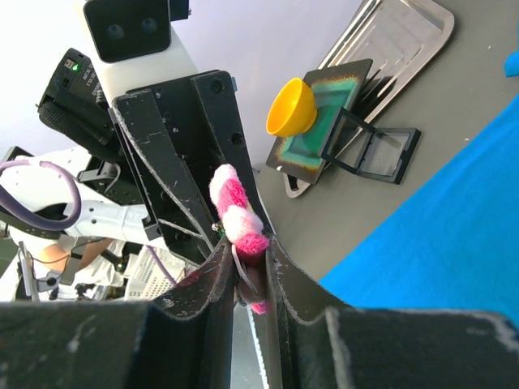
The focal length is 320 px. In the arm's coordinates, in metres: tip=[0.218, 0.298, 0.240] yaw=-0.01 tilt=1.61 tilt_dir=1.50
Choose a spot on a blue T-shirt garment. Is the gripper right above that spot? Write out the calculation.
Blue T-shirt garment: at (443, 251)
Going straight down, the gripper lands at: (498, 334)
Error right in the picture: about -0.009 m
Error up in the picture: about 0.080 m
Picture right, in the arm's axes = (cos(yaw), sin(yaw)) = (cos(-0.01), sin(-0.01)) = (1.000, -0.010)
Picture up, in the arm's axes = (-sin(yaw), cos(yaw)) = (0.010, 1.000)
Move = error right * picture right + error up * picture up = -0.009 * (1.000, -0.010) + 0.080 * (0.010, 1.000) = (-0.008, 0.080) m
Target = tip + move = (0.218, 0.298) + (-0.008, 0.080) = (0.210, 0.378) m
Length of the move = sqrt((-0.008)^2 + 0.080^2) = 0.080 m
Lined up (within 0.02 m)? 0.080 >= 0.02, so no
